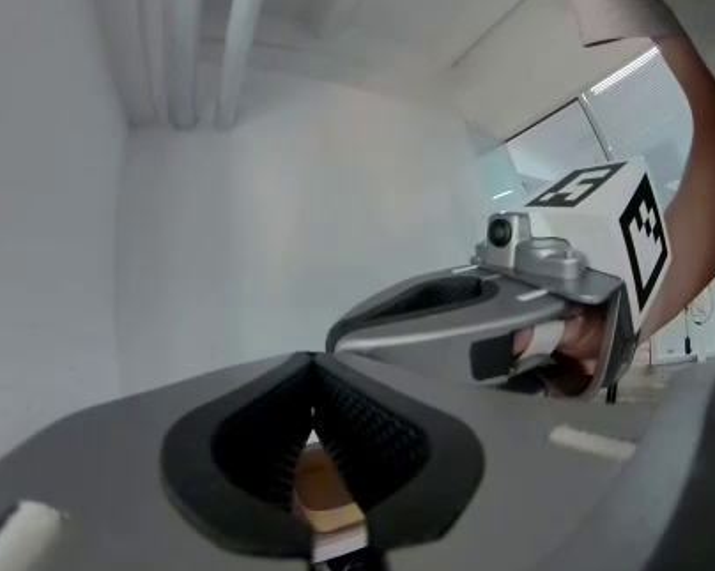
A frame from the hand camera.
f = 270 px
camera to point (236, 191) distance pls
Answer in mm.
1030
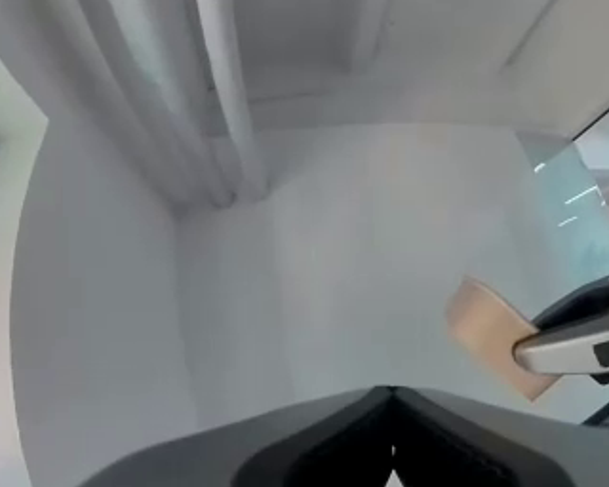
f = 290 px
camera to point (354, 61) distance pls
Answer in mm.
1865
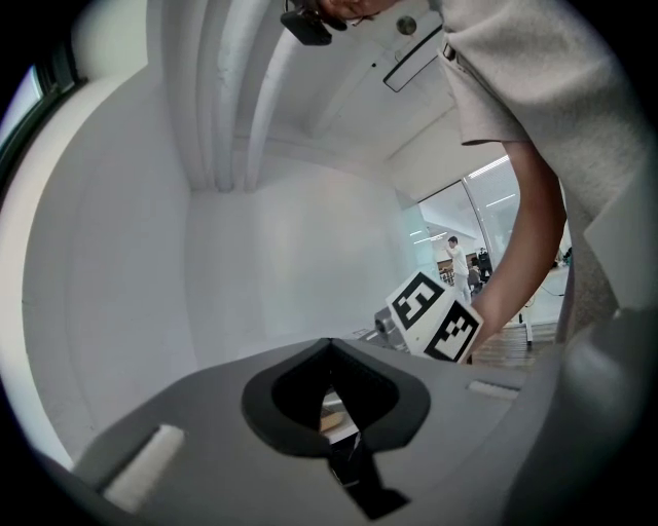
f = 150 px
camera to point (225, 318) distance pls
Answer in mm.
849
